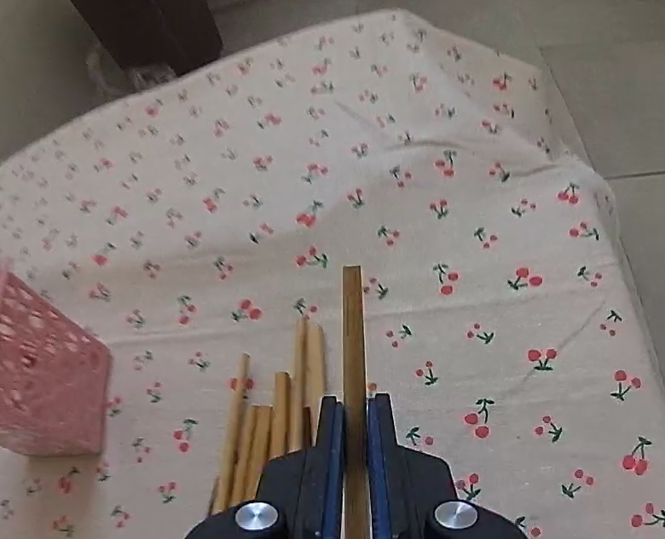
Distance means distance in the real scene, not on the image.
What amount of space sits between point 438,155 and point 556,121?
1.438 ft

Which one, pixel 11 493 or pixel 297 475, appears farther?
pixel 11 493

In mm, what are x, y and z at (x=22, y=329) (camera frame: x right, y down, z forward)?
(-156, 29, 230)

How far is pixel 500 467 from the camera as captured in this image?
0.210 m

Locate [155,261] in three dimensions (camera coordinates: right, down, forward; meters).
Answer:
(-0.114, -0.005, 0.325)

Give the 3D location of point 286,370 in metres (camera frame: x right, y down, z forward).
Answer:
(-0.024, 0.052, 0.266)

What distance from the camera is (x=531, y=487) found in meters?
0.201

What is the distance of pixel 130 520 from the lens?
9.54 inches

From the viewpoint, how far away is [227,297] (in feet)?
0.985

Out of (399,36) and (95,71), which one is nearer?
(399,36)

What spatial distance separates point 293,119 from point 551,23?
65.7 cm

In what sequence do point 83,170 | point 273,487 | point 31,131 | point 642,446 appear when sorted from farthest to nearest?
point 31,131 > point 83,170 > point 642,446 > point 273,487

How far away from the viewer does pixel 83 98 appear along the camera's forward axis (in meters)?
0.976

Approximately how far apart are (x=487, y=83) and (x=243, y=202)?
21.1cm

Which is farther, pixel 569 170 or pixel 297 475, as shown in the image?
pixel 569 170

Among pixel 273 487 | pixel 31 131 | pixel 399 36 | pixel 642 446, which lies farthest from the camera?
pixel 31 131

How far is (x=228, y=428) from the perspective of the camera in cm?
25.2

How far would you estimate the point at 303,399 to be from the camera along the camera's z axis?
0.252 meters

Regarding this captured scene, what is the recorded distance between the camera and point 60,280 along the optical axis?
0.346m

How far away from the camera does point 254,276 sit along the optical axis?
0.301 meters

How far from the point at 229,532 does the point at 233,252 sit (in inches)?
9.65

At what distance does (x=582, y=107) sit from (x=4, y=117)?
0.929 metres

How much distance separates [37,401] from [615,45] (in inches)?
34.91
